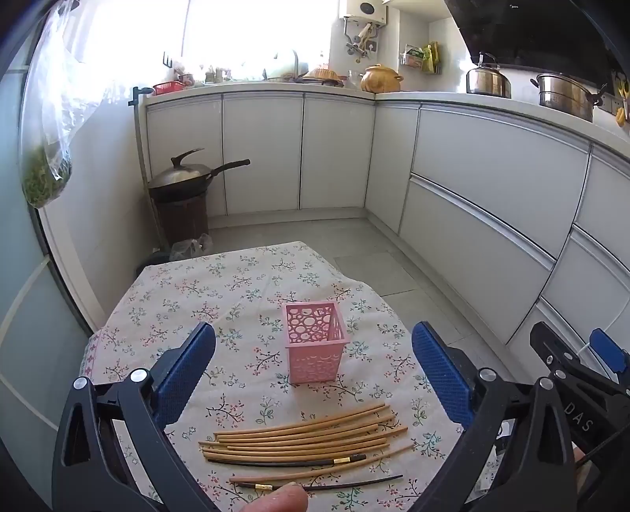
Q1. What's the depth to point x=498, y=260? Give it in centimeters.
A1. 59.9

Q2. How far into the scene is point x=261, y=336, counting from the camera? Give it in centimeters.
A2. 39.9

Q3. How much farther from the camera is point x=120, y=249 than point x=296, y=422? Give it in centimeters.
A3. 43.0

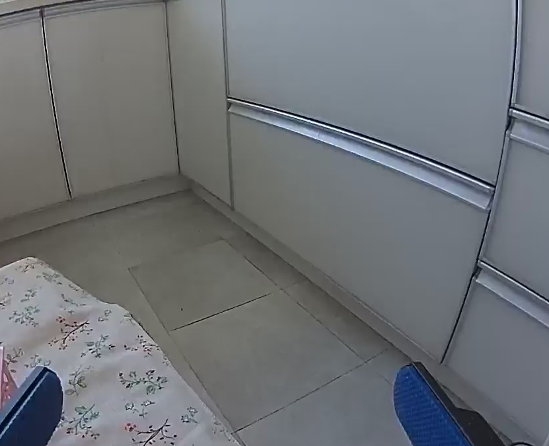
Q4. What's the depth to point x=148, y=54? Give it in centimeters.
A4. 122.3

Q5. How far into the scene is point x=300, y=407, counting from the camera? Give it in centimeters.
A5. 67.4

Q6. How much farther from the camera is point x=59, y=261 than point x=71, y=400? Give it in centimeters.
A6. 73.0

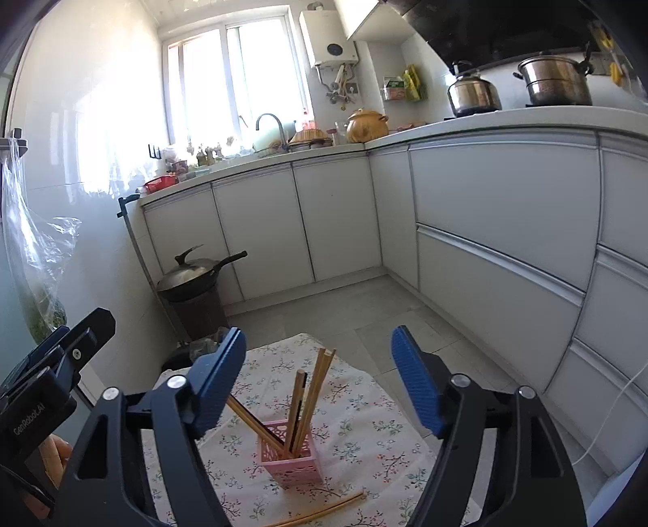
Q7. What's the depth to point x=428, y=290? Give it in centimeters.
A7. 100.7

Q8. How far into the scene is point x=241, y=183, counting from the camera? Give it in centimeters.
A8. 112.3

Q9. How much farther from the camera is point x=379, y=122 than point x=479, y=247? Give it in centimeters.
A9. 44.9

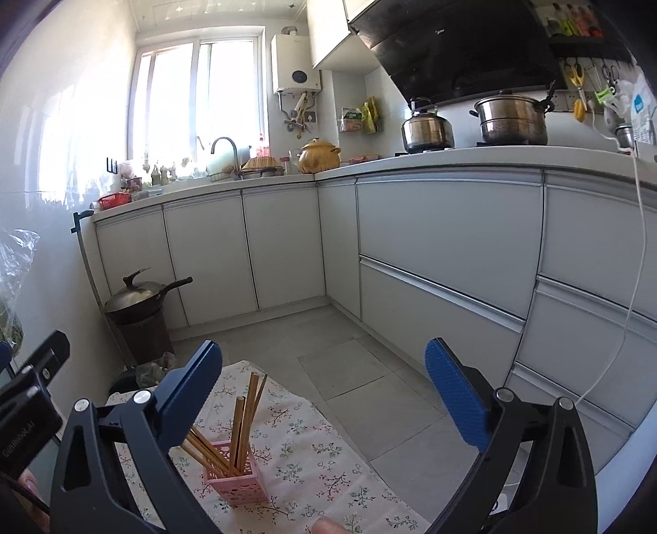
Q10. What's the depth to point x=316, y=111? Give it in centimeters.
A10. 166.4

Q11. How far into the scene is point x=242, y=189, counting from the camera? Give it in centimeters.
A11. 116.0

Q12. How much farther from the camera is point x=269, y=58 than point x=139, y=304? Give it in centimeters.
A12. 64.7

